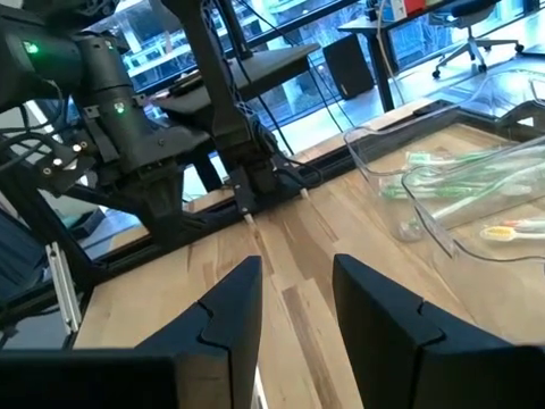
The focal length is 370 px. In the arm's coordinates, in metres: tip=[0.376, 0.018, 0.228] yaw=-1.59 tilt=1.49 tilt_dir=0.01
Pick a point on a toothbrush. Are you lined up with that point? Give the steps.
Toothbrush: at (500, 233)
Where the gripper would land, going straight down: below the image
Error right in the image: about 0.165 m
Error up in the image: about 0.249 m
Image right, in the arm's axes = (cos(yaw), sin(yaw)) = (cos(-1.59), sin(-1.59)) = (-0.019, -1.000)
Image up, in the arm's axes = (-sin(yaw), cos(yaw)) = (1.000, -0.019)
Move = error right * image right + error up * image up = 0.165 * (-0.019, -1.000) + 0.249 * (1.000, -0.019) = (0.246, -0.170) m
Goal = tip + move = (0.376, 0.018) + (0.246, -0.170) = (0.622, -0.152) m
Length of the move = sqrt(0.246^2 + (-0.170)^2) = 0.299 m
Lined up (within 0.02 m)? 0.299 >= 0.02, so no
